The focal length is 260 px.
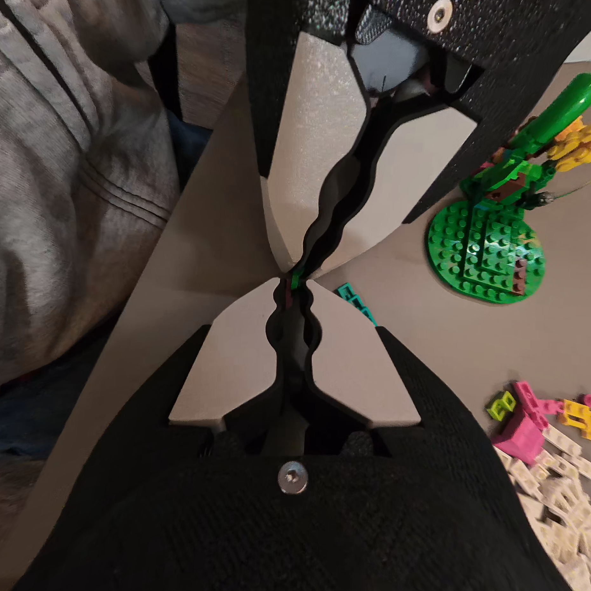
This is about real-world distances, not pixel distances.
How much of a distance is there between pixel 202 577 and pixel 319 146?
10.9 cm

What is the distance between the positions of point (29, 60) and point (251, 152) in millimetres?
99

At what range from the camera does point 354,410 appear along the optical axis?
6.6 cm

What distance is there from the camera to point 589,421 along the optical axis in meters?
0.150

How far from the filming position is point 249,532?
0.042 metres

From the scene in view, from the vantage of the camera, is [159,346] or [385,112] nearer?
[385,112]

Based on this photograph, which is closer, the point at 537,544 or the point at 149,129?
the point at 537,544

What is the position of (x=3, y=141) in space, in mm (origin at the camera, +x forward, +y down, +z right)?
(89, -53, -100)

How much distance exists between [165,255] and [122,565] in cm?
13.1

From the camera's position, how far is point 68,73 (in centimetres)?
9.5

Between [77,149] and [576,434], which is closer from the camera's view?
[77,149]

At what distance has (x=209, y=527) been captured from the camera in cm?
4.3

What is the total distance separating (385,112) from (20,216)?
148 mm

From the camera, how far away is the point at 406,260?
0.161 m

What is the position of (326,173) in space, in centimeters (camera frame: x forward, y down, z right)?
(9.6, -4.5, 1.1)

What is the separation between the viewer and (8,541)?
11.1 centimetres

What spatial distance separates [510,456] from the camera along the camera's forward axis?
0.144 metres

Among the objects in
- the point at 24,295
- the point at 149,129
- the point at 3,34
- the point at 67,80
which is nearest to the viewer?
the point at 3,34

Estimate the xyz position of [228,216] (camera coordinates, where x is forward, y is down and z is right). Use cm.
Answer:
(15.2, -4.7, -4.0)

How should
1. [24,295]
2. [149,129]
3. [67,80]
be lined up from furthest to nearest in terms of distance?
[149,129]
[24,295]
[67,80]

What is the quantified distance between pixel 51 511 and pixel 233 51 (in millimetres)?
1425

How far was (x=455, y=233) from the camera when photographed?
16.5 centimetres

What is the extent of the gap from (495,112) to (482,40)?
23 millimetres
